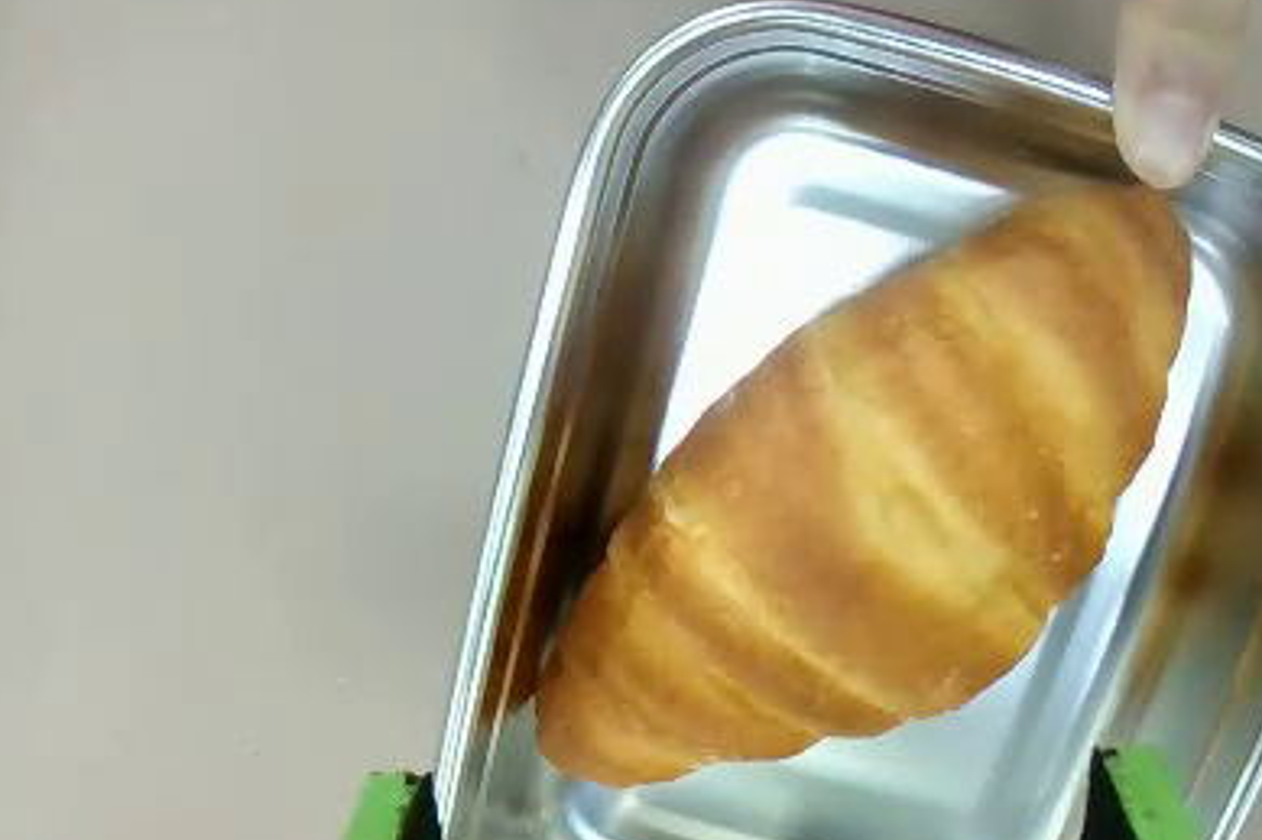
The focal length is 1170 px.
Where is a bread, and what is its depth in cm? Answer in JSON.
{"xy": [864, 533], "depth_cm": 17.3}
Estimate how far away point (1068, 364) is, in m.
0.174
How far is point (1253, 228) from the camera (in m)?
0.177
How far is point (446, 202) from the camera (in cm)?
21.8
